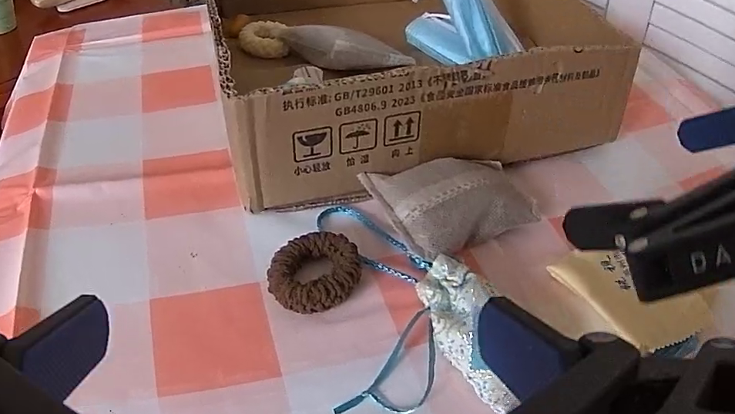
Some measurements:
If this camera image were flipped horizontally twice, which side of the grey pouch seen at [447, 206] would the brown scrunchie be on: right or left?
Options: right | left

left

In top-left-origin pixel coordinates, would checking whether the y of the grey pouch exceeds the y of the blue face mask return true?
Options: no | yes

yes

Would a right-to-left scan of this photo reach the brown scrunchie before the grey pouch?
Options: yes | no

no

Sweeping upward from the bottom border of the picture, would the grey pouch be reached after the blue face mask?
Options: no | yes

no

